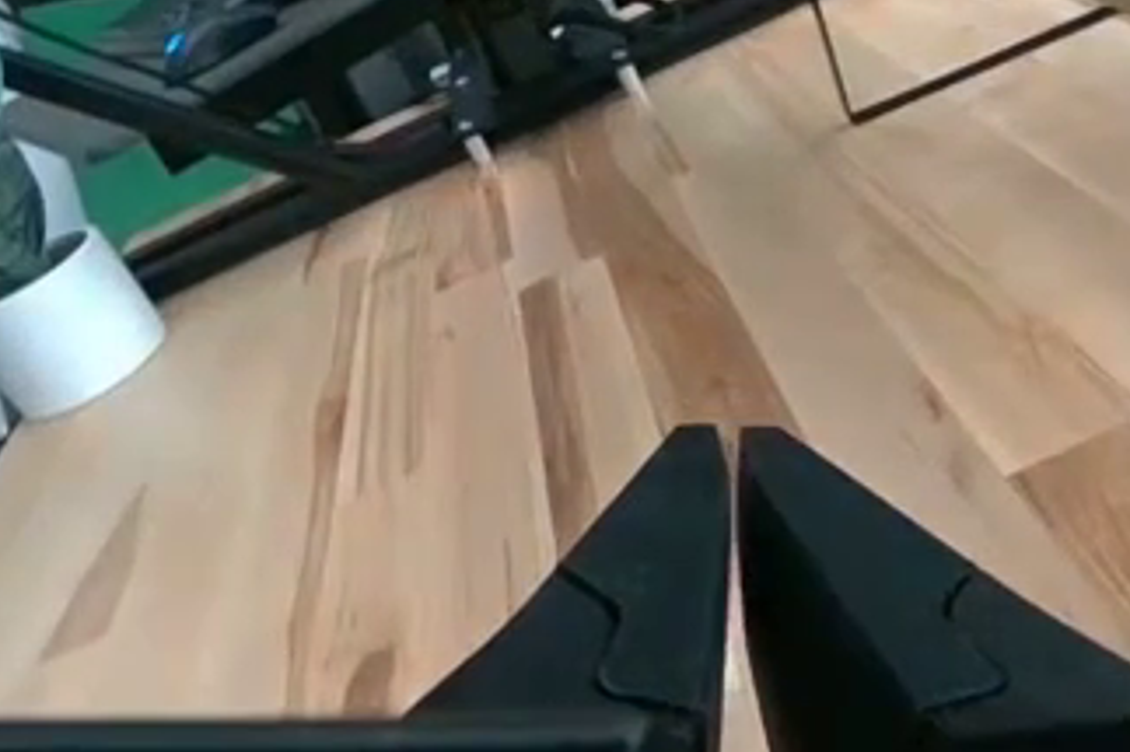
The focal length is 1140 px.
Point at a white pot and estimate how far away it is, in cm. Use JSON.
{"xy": [64, 337], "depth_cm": 63.8}
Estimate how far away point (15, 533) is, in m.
0.543
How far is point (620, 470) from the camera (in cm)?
39.3
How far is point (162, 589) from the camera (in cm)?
44.6
